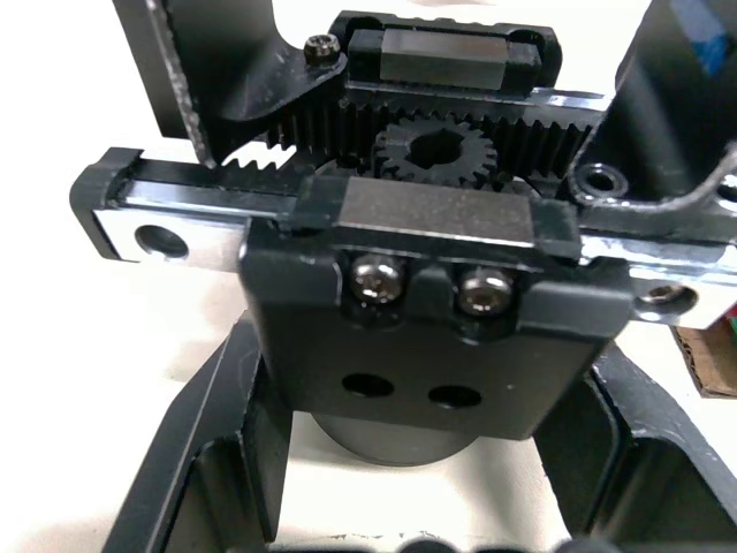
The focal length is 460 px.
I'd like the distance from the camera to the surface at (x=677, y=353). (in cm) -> approx. 10.8 centimetres
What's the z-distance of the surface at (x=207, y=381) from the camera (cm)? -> approx. 6.6 centimetres
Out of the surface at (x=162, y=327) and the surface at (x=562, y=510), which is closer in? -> the surface at (x=562, y=510)
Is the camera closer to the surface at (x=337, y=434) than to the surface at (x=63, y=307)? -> yes
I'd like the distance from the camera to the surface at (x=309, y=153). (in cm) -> approx. 6.9 centimetres
